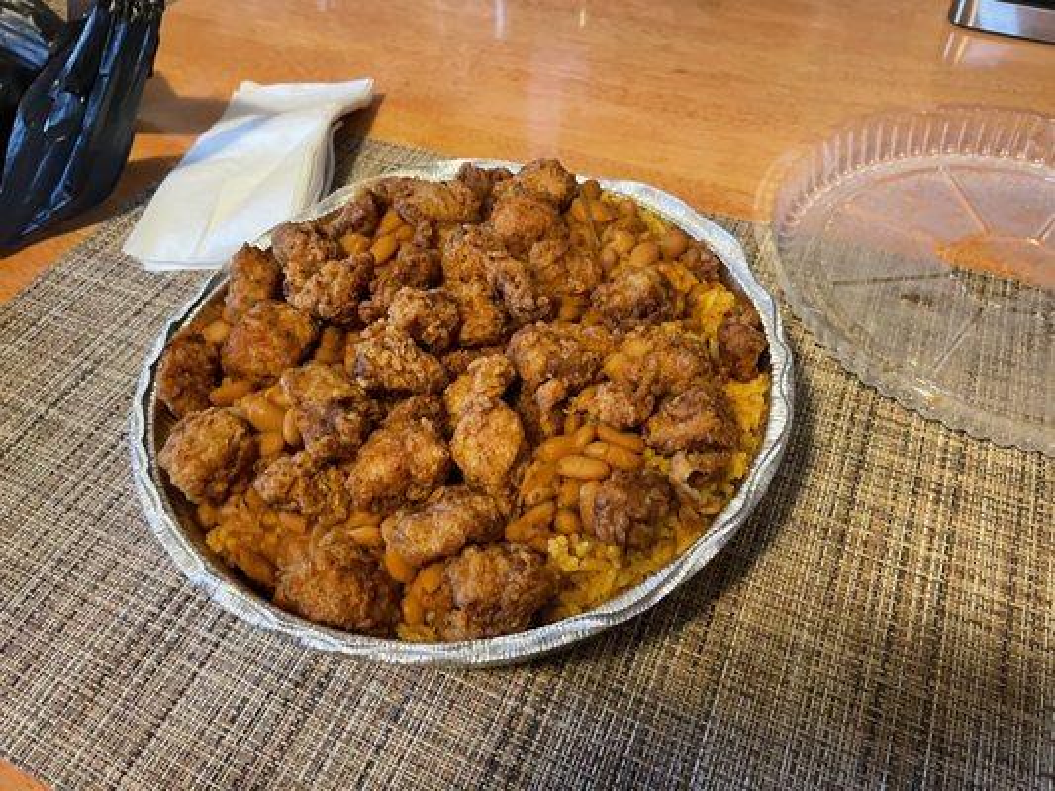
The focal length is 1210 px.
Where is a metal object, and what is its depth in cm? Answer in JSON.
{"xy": [497, 647], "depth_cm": 36.5}
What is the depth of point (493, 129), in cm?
62.7
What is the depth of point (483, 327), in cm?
42.2
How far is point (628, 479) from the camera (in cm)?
38.1
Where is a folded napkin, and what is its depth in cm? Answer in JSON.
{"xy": [244, 175], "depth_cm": 58.4}
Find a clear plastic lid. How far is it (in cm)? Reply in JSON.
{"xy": [933, 263], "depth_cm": 52.1}
